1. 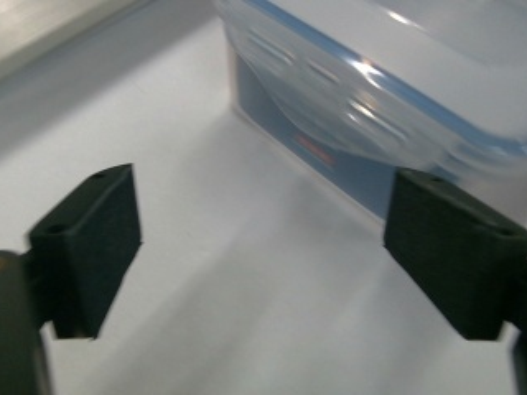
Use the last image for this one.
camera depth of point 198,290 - 137 mm
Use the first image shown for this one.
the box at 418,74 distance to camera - 202 mm
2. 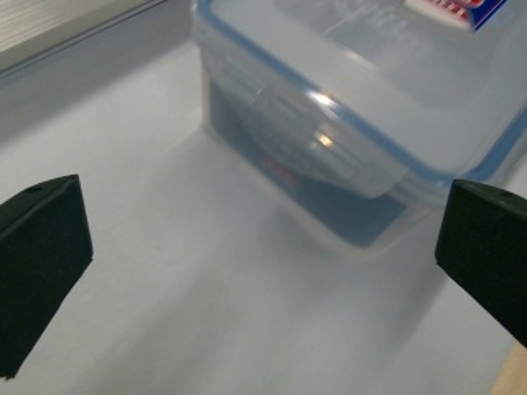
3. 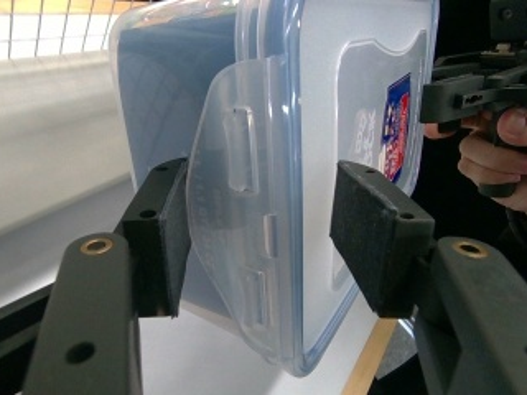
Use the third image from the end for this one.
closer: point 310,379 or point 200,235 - Point 310,379
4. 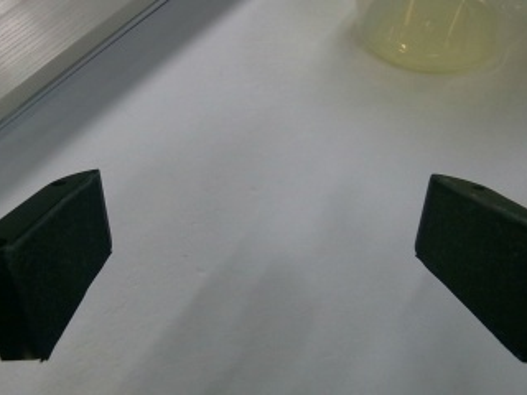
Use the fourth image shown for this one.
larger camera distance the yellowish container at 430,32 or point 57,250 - The yellowish container at 430,32
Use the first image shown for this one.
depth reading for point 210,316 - 133 mm
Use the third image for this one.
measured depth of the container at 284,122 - 97 mm
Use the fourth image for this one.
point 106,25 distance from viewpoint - 205 mm
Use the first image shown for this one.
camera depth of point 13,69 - 177 mm
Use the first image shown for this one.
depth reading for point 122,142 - 169 mm
